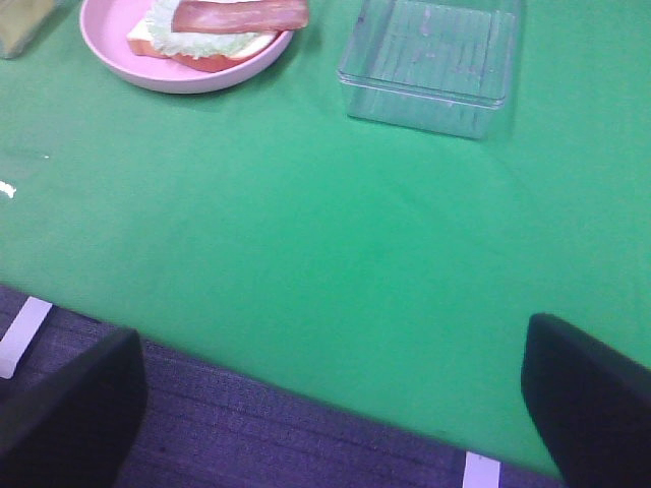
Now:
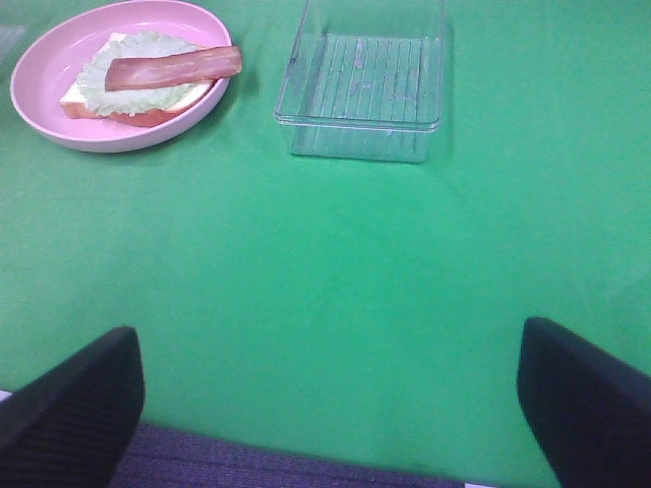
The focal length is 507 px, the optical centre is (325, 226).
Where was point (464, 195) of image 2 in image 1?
[518, 177]
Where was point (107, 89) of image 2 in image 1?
[173, 30]
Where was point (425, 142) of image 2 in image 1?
[486, 119]
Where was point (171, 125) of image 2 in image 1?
[232, 73]
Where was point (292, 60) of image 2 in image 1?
[360, 19]
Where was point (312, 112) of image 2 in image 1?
[374, 74]
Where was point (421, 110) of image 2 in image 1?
[485, 85]
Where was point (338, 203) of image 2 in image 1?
[389, 170]
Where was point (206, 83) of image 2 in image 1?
[271, 34]
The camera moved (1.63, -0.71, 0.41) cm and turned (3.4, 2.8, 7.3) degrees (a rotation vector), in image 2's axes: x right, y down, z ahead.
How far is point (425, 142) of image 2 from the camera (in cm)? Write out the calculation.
In image 1: (486, 119)
Lens distortion: small
With the camera's turn undone = (486, 119) rotated by (-3.4, -2.8, -7.3) degrees = (445, 134)
Parallax in x = 445 - 425 = 20 px
Pixels from centre = 445 - 325 = 120 px
Depth = (focal length · move right - pixels from centre · move ahead) / parallax = (507 · 1.63 - 120 · 0.41) / 20 = (826.41 - 49.2) / 20 = 777.21 / 20 = 38.9 cm
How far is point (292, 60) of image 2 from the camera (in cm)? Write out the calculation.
In image 1: (360, 19)
Lens distortion: small
With the camera's turn undone = (360, 19) rotated by (-3.4, -2.8, -7.3) degrees = (311, 52)
Parallax in x = 311 - 292 = 19 px
Pixels from centre = 311 - 325 = -14 px
Depth = (focal length · move right - pixels from centre · move ahead) / parallax = (507 · 1.63 - (-14) · 0.41) / 19 = (826.41 - (-5.74)) / 19 = 832.15 / 19 = 43.8 cm
